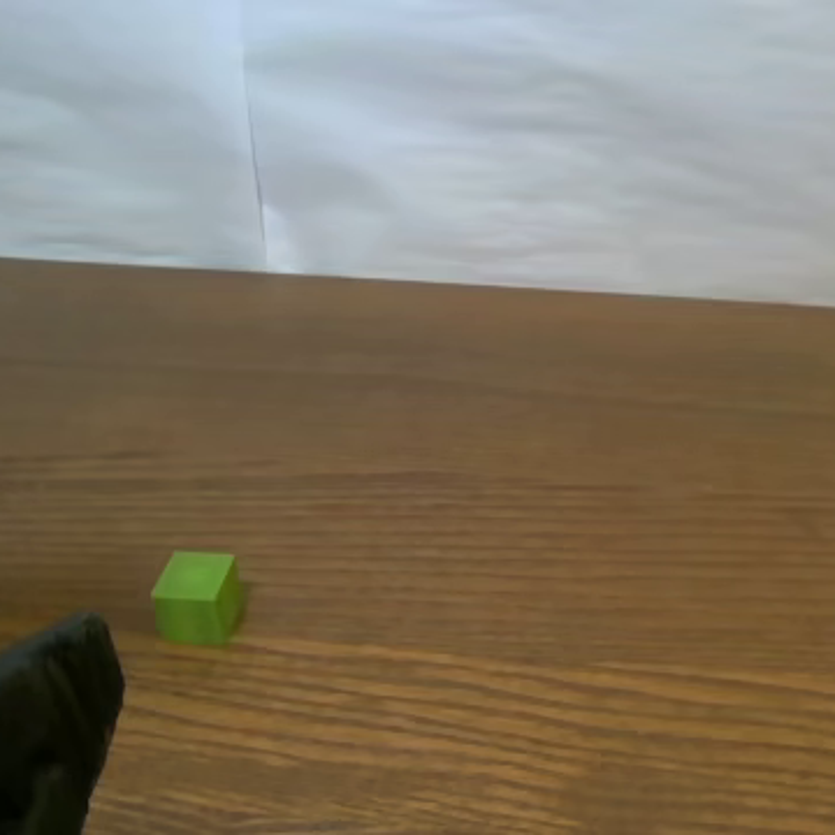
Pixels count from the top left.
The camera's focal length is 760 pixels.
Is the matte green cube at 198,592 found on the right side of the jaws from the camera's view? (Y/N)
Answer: N
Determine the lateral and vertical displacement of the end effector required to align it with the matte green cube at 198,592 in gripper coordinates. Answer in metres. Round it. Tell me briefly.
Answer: You'd move 0.12m left and 0.13m down.
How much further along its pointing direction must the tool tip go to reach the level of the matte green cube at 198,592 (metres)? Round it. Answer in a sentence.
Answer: In the gripper's forward direction, the gap from the tips to the matte green cube at 198,592 measures 0.16m.
